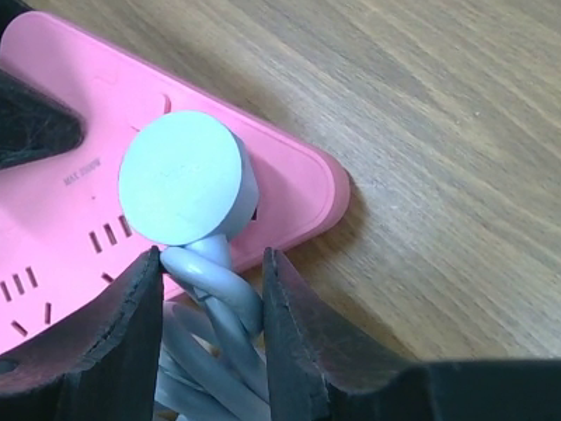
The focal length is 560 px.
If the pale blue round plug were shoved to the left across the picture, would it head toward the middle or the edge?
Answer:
the edge
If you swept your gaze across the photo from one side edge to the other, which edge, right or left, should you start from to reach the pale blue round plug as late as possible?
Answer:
right
